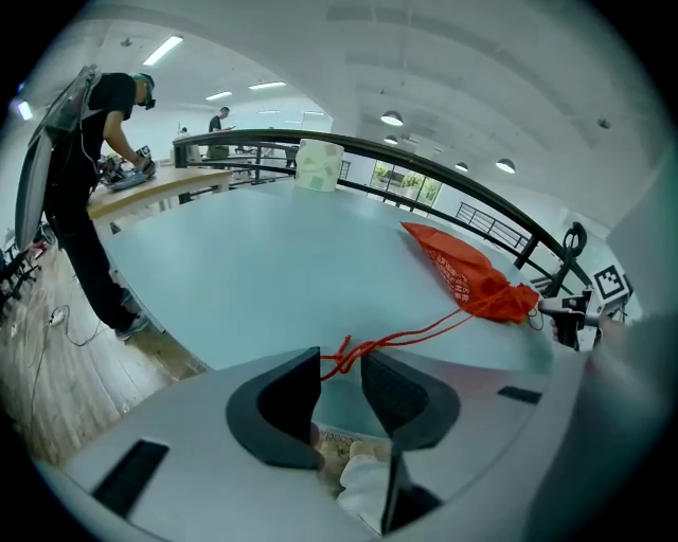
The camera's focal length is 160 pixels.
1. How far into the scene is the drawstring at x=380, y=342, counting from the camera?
0.132 meters, roughly.
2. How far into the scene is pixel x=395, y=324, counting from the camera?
0.153 meters, roughly.
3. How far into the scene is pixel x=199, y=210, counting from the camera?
0.261 meters, roughly.
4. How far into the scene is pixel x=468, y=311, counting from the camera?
0.188 meters, roughly.
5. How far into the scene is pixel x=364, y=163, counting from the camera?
5.538 meters, roughly.
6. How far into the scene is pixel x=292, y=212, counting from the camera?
0.336 meters, roughly.
